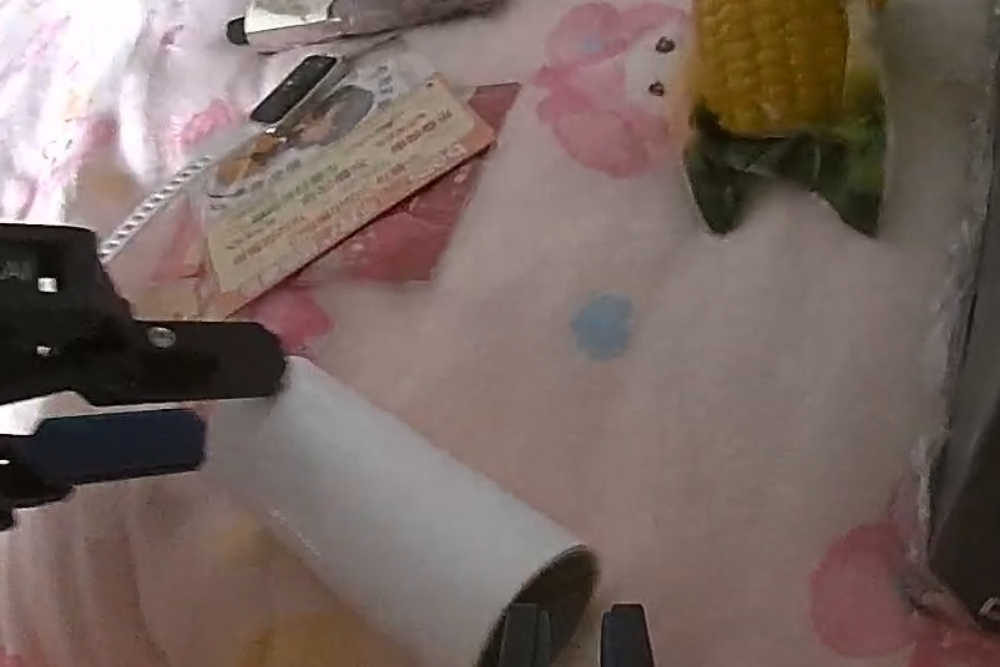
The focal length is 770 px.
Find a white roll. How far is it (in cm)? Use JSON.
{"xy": [418, 544], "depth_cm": 15.1}
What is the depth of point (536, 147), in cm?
22.7
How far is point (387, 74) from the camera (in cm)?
26.7
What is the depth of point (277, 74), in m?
0.29
